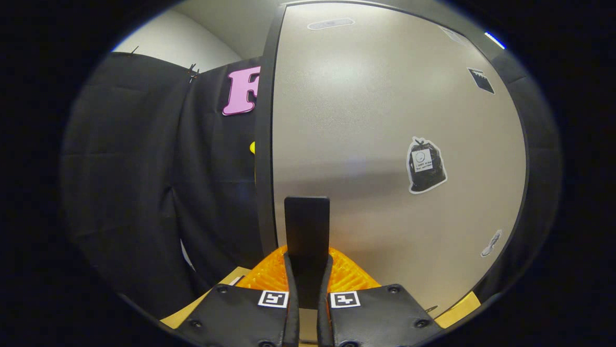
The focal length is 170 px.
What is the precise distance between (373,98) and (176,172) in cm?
87.8

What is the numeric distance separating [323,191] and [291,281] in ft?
0.291

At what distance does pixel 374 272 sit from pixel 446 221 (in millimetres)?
97

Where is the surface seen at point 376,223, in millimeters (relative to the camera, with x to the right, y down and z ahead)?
(63, 51, 137)

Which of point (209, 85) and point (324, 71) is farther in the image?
point (209, 85)

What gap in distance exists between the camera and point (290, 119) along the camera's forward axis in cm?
15.0

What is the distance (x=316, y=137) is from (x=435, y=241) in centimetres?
17.5

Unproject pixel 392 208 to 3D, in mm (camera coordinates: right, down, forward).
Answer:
(76, 36, 135)

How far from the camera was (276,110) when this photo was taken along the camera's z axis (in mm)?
153

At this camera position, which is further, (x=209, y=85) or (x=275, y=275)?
(x=209, y=85)

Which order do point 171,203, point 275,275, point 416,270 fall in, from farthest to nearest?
point 171,203
point 416,270
point 275,275

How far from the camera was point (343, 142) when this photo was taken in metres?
0.142

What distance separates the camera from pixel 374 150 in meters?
0.138

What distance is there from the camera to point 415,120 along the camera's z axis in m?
0.130

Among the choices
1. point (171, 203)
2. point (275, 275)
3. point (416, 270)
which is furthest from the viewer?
point (171, 203)

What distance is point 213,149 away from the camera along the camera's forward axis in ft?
2.249

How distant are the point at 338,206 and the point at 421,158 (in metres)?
0.094

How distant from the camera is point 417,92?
0.422ft

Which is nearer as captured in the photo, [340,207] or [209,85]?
[340,207]

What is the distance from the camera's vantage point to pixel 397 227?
0.440 feet

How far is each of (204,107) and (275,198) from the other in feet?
2.730

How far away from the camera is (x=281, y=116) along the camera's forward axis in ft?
0.498

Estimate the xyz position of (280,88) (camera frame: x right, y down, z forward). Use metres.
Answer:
(-0.029, -0.100, 0.153)
